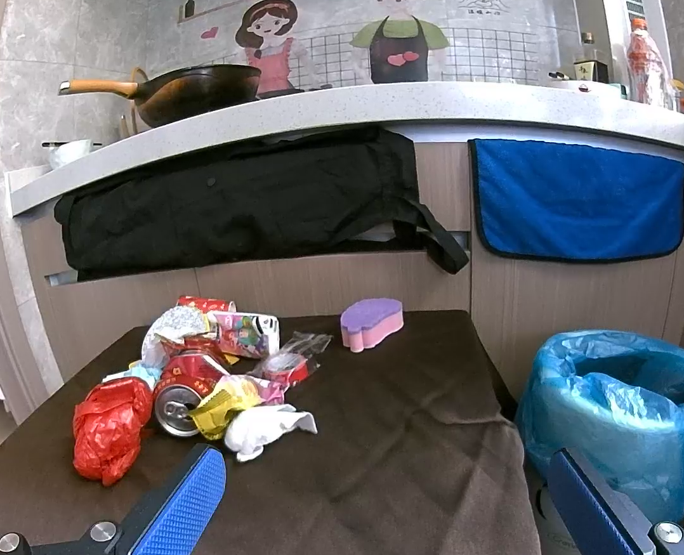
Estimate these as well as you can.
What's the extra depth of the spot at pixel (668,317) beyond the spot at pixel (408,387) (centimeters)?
Roughly 11.6 cm farther from the camera.
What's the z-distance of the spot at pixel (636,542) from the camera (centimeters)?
It's roughly 4.8 cm from the lens.
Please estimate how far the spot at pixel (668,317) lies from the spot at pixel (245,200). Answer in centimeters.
Looks like 72.0 cm.
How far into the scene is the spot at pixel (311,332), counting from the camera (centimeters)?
The camera is 54.3 cm from the spot at pixel (311,332).
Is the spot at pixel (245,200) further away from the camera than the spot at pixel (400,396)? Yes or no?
yes
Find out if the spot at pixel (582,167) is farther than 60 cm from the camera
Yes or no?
no
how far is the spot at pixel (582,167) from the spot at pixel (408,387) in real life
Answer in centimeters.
Estimated: 39.2 cm.
